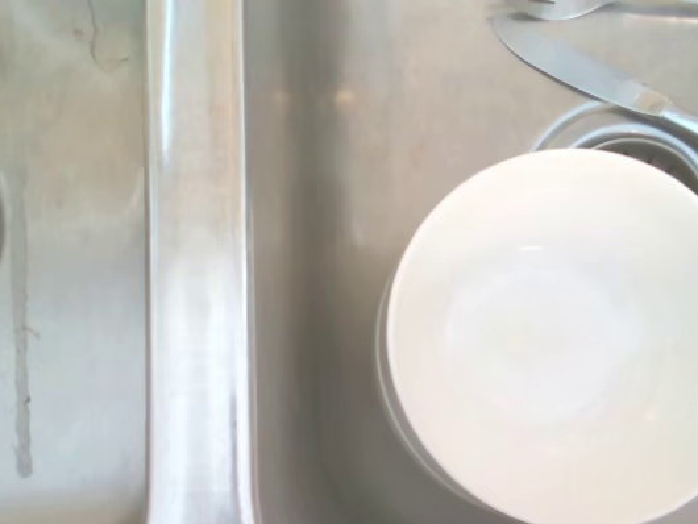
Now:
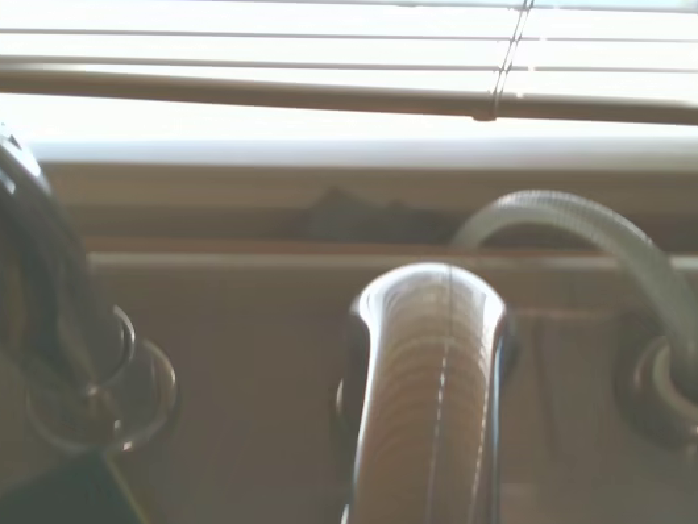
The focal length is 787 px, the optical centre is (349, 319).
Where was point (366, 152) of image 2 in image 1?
out of view
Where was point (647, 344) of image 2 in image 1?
out of view
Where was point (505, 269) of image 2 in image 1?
out of view
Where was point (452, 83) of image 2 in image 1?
out of view
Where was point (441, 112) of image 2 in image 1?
out of view
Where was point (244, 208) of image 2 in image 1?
out of view
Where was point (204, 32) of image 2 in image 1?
out of view
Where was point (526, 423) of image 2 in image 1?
out of view
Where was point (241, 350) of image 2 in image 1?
out of view
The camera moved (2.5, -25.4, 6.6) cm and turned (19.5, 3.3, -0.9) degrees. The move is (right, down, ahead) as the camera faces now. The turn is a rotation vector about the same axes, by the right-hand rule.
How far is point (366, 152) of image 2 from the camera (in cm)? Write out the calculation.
Match in image 1: out of view, so can't triangulate
Estimated depth ~ 43.6 cm
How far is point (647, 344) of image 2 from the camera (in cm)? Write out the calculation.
Match in image 1: out of view, so can't triangulate
Estimated depth ~ 29.7 cm
